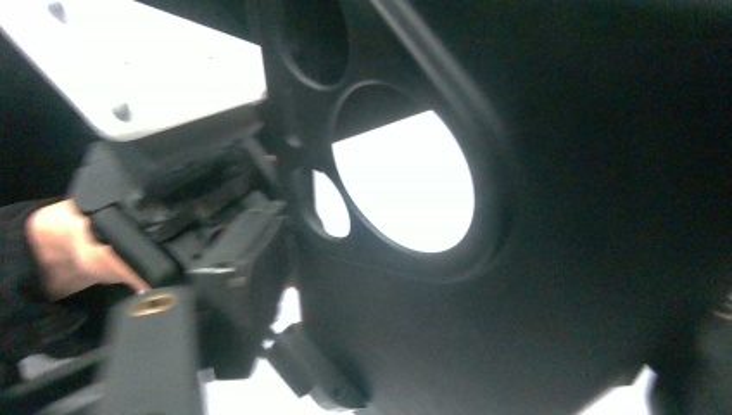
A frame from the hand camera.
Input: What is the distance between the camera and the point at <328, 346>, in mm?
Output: 132mm
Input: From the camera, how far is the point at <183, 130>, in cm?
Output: 12.4cm
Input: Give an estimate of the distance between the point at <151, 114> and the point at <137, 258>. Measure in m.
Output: 0.054m
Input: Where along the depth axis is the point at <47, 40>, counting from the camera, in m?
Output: 0.101m
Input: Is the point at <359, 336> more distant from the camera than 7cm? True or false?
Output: true
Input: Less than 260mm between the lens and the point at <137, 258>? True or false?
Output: true
